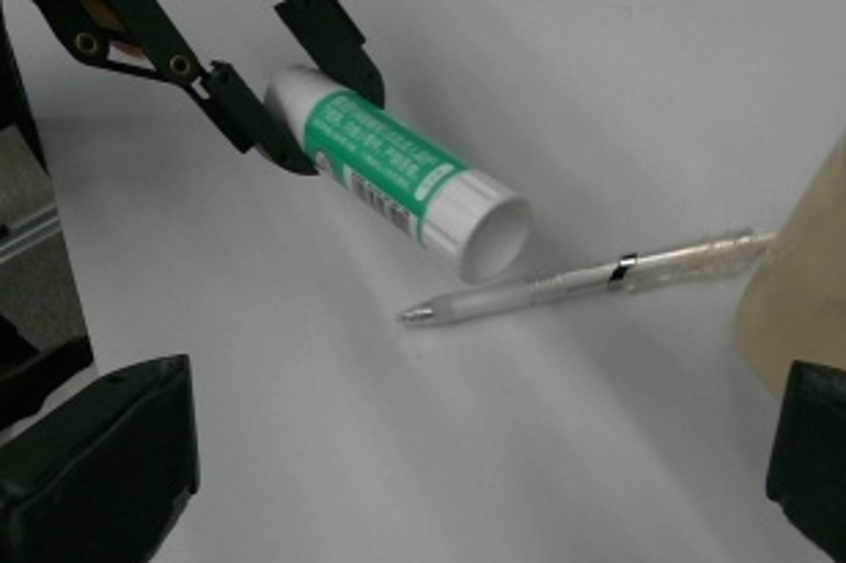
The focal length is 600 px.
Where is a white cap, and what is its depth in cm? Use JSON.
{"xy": [479, 212], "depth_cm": 14.1}
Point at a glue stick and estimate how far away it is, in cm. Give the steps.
Position in the image: (438, 199)
Endpoints: (369, 202), (419, 136)
Size in pixels = √((419 - 369)² + (202 - 136)²) = 83 px
True size ≈ 2.2 cm
Depth = focal length · true size / size in pixels = 600 · 2.2 / 83 = 15.9 cm
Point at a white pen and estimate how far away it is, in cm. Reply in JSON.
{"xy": [718, 256], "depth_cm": 22.5}
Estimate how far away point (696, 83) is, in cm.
26.4
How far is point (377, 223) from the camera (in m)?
0.270
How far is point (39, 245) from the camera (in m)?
1.308
